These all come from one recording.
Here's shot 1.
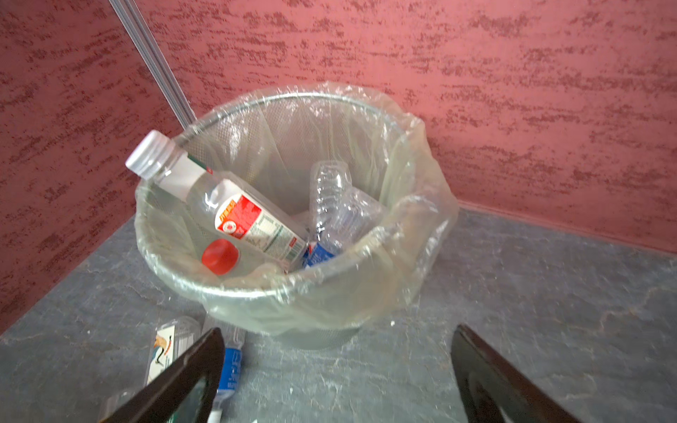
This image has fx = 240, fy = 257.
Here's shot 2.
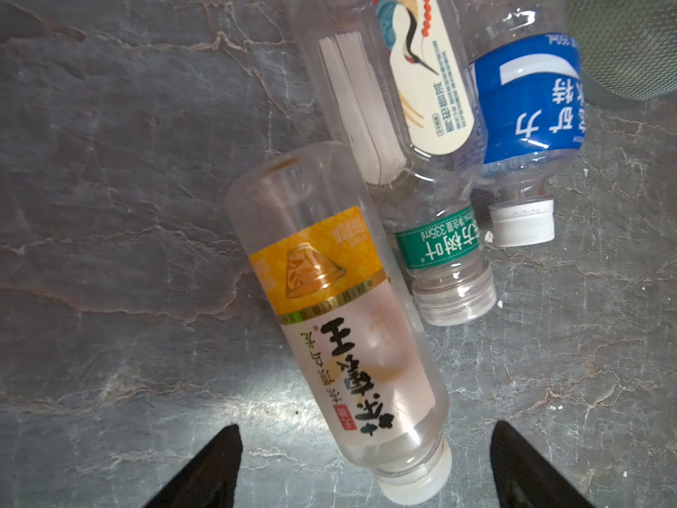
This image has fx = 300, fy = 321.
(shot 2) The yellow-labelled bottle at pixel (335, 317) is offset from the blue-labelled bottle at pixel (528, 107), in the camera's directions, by 0.085 meters left, 0.085 meters down and 0.026 meters back.
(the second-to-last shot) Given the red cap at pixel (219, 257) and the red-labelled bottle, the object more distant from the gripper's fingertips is the red-labelled bottle.
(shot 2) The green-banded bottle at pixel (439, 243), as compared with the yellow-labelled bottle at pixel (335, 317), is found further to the right in the image.
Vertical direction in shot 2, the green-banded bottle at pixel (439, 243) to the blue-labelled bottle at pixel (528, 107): up.
